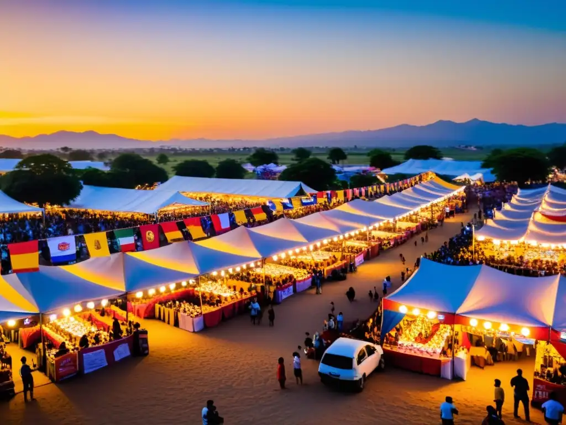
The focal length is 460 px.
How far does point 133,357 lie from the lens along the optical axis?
1179cm

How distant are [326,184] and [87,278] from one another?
137 ft

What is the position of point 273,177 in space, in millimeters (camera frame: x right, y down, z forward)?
(-1337, -5066, 67062)

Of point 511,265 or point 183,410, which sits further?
point 511,265

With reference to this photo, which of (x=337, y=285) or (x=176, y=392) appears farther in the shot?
(x=337, y=285)

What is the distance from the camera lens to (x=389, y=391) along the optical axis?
9.69 meters

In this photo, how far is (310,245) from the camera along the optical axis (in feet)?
60.2

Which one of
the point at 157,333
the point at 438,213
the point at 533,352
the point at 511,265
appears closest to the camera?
the point at 533,352

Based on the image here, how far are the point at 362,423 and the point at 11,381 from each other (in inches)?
293

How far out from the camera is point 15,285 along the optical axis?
1140cm

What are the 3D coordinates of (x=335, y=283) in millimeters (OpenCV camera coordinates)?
(2096, 2820, 18156)

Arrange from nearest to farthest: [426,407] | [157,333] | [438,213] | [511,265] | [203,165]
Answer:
[426,407] < [157,333] < [511,265] < [438,213] < [203,165]

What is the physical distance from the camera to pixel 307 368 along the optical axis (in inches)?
430

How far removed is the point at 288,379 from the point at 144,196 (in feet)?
82.3

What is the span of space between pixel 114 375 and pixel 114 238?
25.8ft

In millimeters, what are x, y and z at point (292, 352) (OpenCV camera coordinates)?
(246, 3566, 11641)

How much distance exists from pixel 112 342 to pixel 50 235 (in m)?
17.4

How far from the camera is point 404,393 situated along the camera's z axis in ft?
31.5

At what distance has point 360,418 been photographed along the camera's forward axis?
28.4ft

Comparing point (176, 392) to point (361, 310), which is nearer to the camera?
point (176, 392)

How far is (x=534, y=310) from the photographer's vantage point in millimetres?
9672

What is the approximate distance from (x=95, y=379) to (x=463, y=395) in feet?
26.7

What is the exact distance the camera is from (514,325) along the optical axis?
9.42 metres
